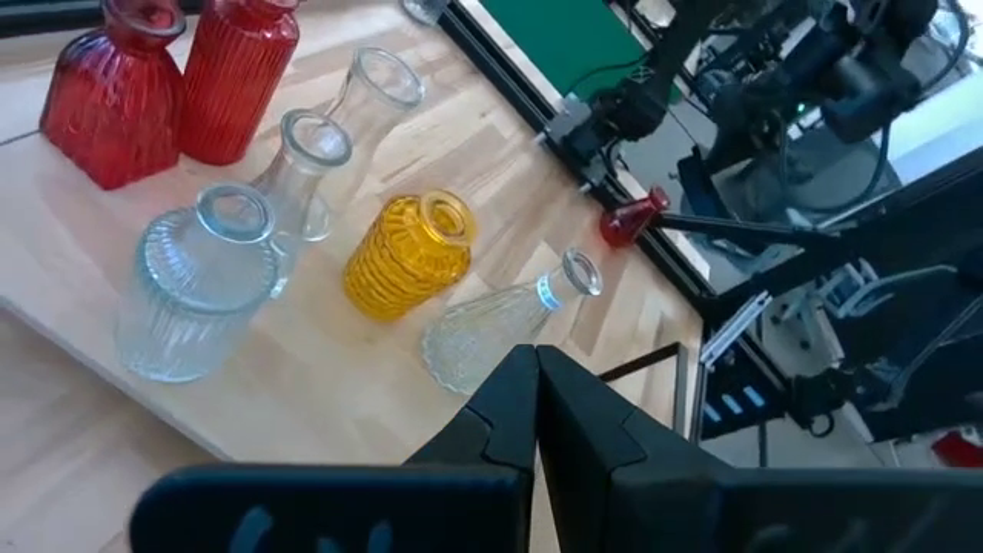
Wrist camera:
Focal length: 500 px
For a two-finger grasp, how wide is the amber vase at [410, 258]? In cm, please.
Approximately 6.4 centimetres.
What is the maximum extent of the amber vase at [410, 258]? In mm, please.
Approximately 109 millimetres.
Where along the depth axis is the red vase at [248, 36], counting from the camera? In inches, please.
That's 11.0 inches.
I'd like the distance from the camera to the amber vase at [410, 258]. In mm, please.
It's about 322 millimetres away.
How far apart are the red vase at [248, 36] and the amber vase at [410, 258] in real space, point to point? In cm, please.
It's about 15.7 centimetres.
